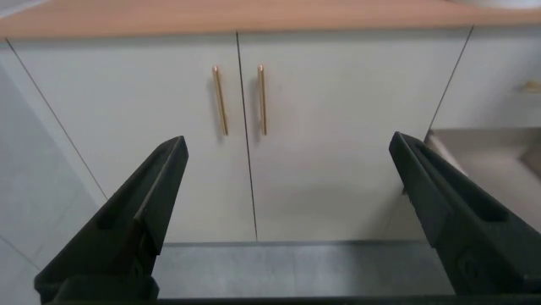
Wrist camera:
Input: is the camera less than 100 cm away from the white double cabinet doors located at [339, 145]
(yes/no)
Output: yes
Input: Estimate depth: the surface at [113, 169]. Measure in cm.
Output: The surface at [113, 169] is at a depth of 65.2 cm.
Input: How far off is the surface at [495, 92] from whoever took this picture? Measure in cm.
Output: Looking through the camera, the surface at [495, 92] is about 53.7 cm away.
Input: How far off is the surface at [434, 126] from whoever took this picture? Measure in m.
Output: The estimated depth of the surface at [434, 126] from the camera is 0.586 m.
